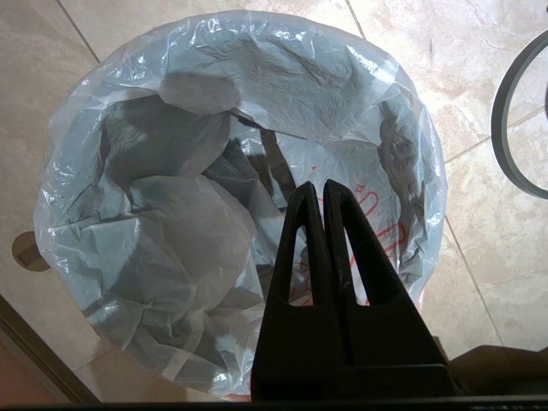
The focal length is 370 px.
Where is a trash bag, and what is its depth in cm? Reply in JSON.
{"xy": [247, 103], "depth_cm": 27.6}
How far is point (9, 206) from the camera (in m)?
0.495
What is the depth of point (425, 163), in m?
0.225
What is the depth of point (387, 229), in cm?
27.1
